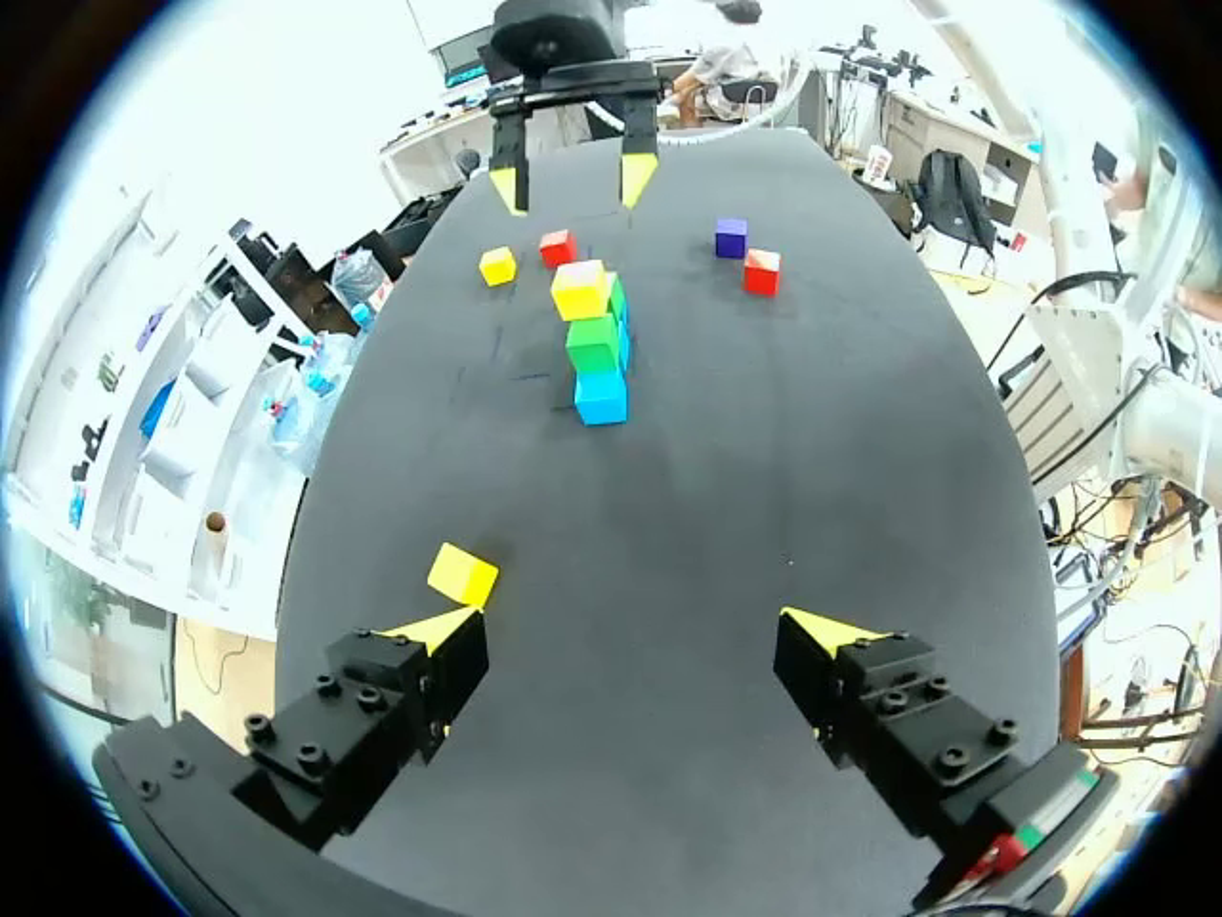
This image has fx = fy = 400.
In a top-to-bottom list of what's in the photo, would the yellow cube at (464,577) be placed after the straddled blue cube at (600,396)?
Yes

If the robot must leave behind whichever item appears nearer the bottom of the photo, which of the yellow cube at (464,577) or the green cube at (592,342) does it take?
The green cube

